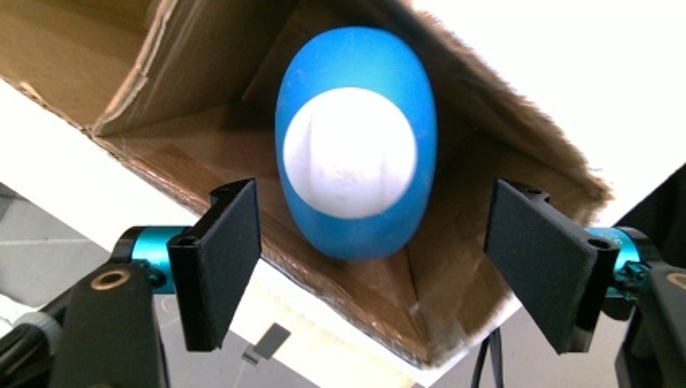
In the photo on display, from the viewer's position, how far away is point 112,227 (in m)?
0.334

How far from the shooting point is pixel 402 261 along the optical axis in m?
0.207

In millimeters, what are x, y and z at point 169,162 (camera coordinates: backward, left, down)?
(-130, 65, -12)

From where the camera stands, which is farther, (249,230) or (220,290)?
(249,230)

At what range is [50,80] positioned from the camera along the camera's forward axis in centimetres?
12.7

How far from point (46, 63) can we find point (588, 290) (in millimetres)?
186

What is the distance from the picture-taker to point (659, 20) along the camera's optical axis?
0.788ft

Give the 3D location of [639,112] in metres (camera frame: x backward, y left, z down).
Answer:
(-0.259, -0.220, -0.061)

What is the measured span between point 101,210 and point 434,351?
329 mm

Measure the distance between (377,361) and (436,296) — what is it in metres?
0.224

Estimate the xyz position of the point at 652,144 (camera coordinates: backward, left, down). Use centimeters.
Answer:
(-26.5, -23.6, -3.8)

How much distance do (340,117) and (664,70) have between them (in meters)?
0.293

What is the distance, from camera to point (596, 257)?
6.4 cm

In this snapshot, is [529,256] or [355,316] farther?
[355,316]

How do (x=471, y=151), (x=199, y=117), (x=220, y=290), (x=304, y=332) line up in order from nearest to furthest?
1. (x=220, y=290)
2. (x=199, y=117)
3. (x=471, y=151)
4. (x=304, y=332)

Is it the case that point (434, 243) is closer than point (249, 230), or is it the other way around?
point (249, 230)

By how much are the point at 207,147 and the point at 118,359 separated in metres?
0.126

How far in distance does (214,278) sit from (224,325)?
12 mm

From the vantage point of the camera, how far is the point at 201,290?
6.7 centimetres

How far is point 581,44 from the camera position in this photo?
248mm

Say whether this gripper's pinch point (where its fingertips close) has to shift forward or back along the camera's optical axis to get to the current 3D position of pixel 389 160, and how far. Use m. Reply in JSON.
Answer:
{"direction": "back", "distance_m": 0.030}

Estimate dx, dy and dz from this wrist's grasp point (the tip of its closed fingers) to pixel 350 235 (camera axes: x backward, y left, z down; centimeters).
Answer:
(-0.4, 0.7, 0.6)

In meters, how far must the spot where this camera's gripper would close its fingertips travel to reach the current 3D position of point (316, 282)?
0.038

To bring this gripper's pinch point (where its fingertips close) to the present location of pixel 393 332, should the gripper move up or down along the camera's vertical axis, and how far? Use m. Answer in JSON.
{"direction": "down", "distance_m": 0.047}

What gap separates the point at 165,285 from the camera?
0.076 m

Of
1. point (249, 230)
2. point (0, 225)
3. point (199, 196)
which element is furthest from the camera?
point (0, 225)

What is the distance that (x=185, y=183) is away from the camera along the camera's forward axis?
5.00 inches
